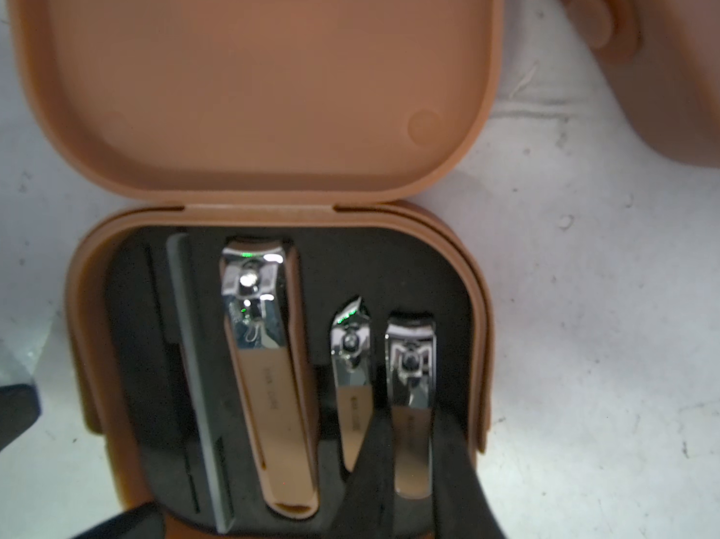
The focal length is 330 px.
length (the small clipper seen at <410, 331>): 5 centimetres
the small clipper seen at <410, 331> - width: 1 centimetre
